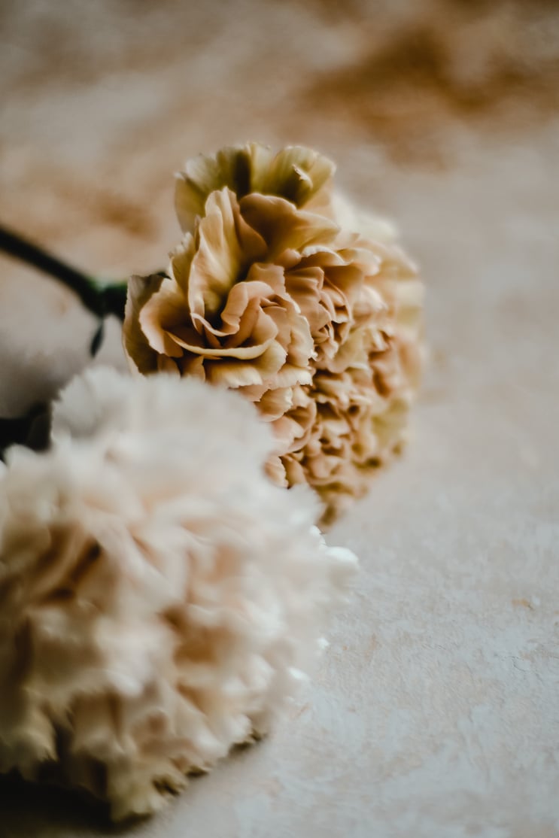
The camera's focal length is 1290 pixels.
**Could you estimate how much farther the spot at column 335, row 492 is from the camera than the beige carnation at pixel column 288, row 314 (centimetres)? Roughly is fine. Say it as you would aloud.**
four centimetres

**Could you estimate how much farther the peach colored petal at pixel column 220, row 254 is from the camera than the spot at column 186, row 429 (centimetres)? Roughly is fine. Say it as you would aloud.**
three centimetres

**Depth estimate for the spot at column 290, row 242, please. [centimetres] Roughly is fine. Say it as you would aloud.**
twenty-four centimetres

